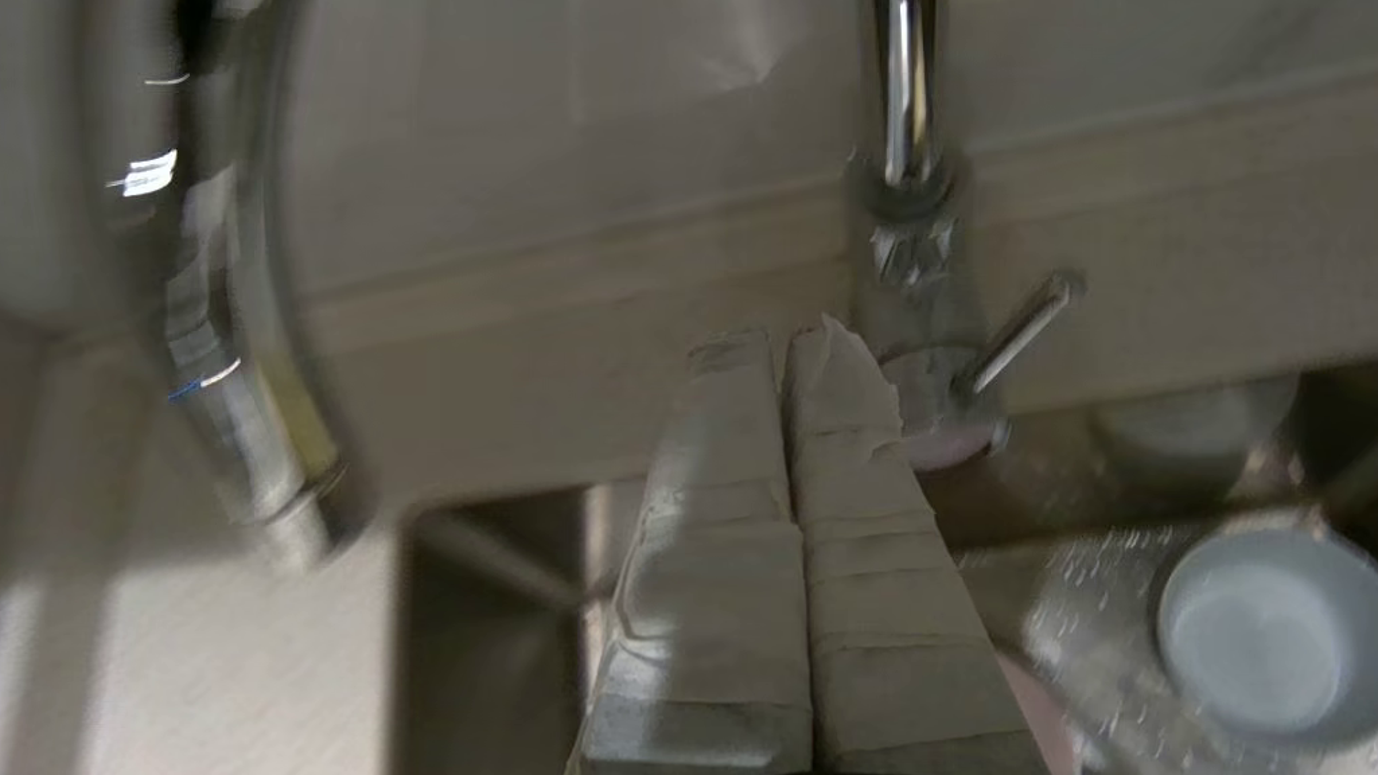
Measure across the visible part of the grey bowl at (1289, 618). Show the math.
True size ≈ 12.0 cm
Edge pixels: (1274, 741), (1301, 527)
Size in the image = sqrt((1301 - 1274)^2 + (741 - 527)^2) = 216 px
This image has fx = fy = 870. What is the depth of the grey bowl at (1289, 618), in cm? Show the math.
Depth = focal length * true size / size in the image = 870 * 12.0 / 216 = 48.3 cm
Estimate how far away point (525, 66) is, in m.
0.315
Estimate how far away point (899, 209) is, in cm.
29.6
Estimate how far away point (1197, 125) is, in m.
0.362
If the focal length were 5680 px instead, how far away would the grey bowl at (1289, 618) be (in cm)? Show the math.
Depth = focal length * true size / size in the image = 5680 * 12.0 / 216 = 315.6 cm
